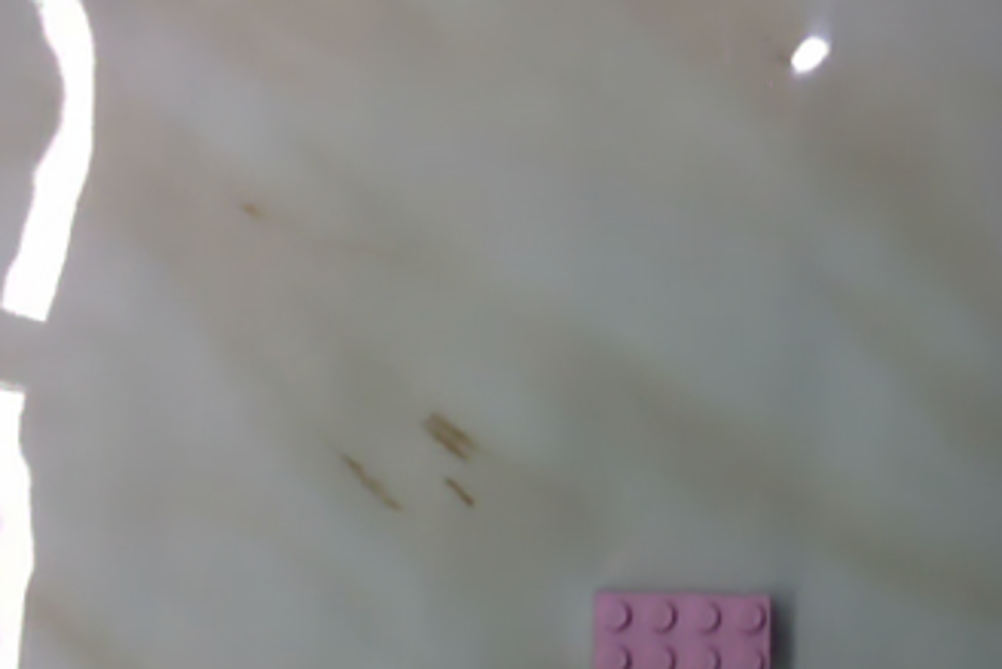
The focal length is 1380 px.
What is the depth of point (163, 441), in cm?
25.5
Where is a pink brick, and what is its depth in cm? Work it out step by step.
Position in the image: (673, 636)
Opposite edges: (594, 638), (771, 638)
Size in pixels = 771 - 594 = 177 px
Actual size ≈ 3.2 cm
Distance = focal length * actual size / size in pixels = 1380 * 3.2 / 177 = 24.9 cm
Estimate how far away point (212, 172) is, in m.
0.257
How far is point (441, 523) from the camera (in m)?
0.256
